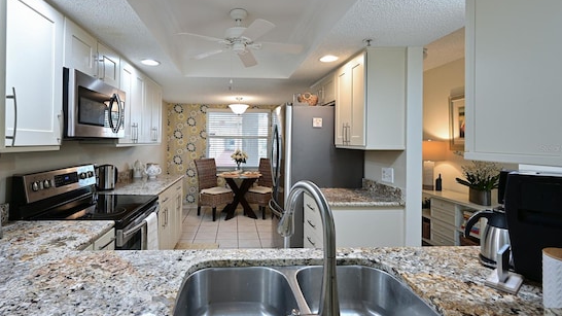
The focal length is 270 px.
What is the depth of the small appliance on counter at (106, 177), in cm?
268.4
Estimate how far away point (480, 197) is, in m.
2.646
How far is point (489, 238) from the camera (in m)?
1.008
